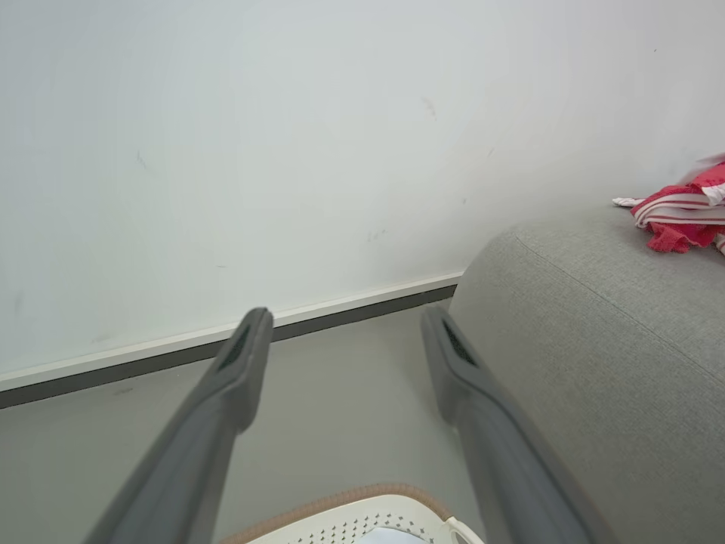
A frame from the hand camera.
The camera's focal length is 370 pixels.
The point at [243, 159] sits 53.0 centimetres from the camera.
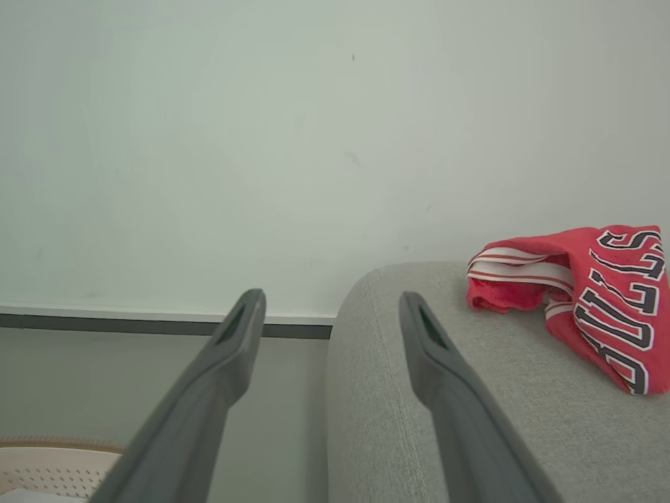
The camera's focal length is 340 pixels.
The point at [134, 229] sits 68.3 centimetres from the camera.
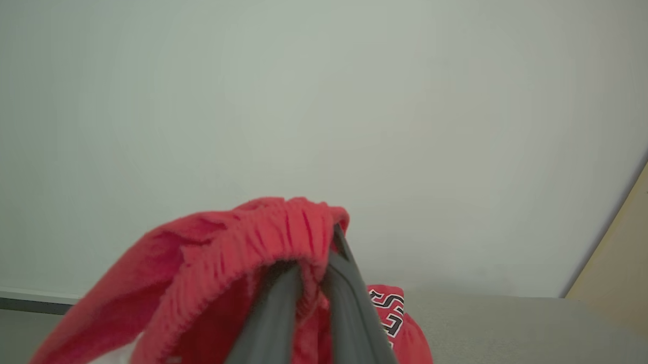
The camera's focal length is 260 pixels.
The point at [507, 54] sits 63.3 centimetres from the camera.
